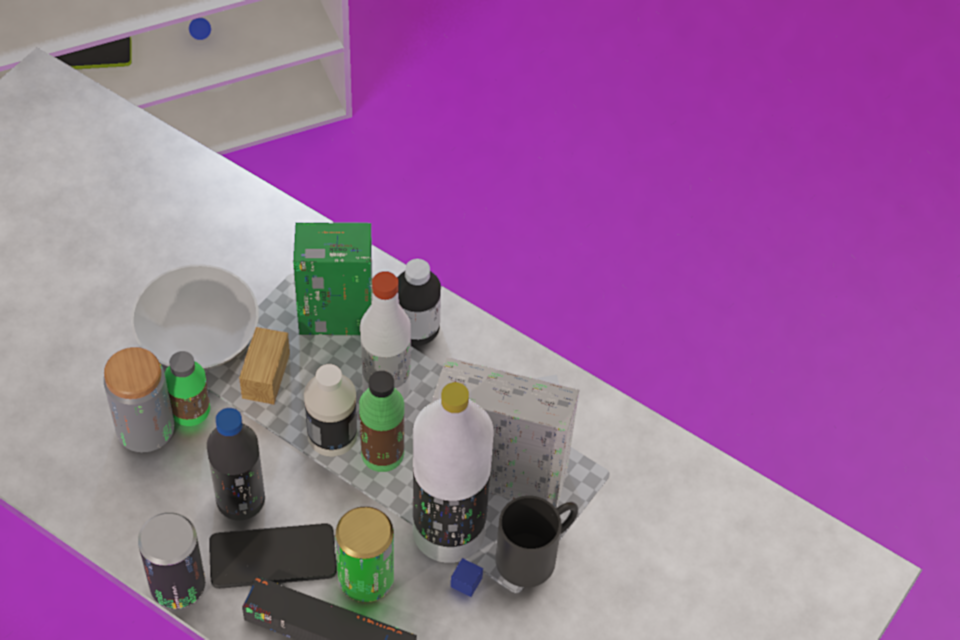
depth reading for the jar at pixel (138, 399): 2.18m
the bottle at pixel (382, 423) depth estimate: 2.17m
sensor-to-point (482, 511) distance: 2.14m
